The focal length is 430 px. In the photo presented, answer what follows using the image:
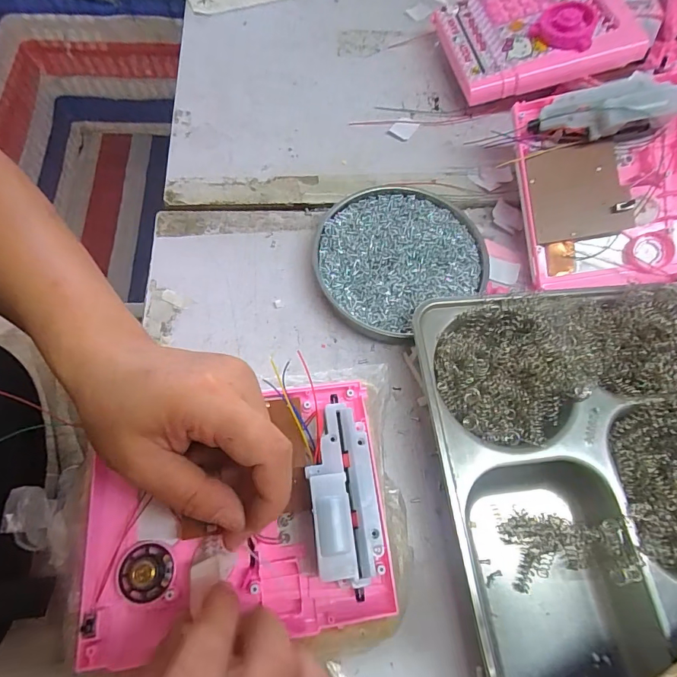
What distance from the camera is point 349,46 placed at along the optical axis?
17.95 inches

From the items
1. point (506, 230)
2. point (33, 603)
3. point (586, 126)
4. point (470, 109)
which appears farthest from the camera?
point (470, 109)

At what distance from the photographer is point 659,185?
33.7 centimetres

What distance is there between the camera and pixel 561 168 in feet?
1.127

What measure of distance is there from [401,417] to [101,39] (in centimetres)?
120.1

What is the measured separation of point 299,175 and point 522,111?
0.192 metres

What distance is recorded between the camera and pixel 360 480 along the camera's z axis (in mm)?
244

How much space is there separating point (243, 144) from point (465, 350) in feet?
0.904

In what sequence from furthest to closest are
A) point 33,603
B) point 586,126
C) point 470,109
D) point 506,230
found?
point 470,109 > point 506,230 > point 586,126 > point 33,603

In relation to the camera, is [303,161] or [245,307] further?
[303,161]

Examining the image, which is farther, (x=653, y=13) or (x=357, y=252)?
(x=653, y=13)

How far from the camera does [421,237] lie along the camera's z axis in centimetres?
34.9

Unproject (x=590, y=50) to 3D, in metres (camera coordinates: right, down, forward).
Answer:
(0.226, -0.258, 0.381)

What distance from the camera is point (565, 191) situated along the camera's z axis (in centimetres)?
34.5

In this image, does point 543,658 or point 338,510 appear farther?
point 543,658

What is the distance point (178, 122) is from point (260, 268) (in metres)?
0.173

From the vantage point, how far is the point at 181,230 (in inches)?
14.26

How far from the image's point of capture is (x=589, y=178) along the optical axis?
0.341 metres

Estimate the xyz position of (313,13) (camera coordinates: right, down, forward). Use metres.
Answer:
(-0.028, -0.366, 0.479)

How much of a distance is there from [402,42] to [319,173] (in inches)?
8.26

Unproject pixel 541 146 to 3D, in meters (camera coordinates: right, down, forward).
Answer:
(0.166, -0.157, 0.348)

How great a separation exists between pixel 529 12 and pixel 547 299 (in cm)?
31.3

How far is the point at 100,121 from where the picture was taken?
1.194 m
